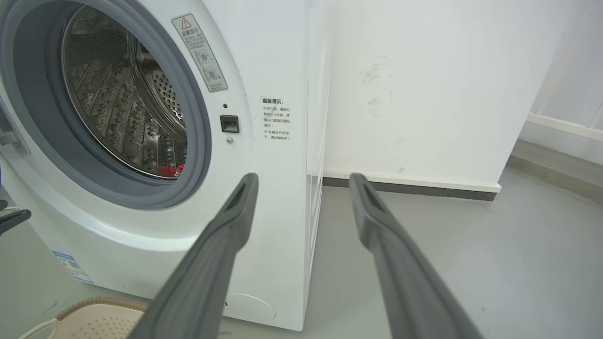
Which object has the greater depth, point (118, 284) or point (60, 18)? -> point (118, 284)
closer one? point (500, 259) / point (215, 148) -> point (215, 148)
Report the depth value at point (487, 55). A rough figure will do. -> 69cm
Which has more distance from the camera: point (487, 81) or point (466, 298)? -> point (487, 81)
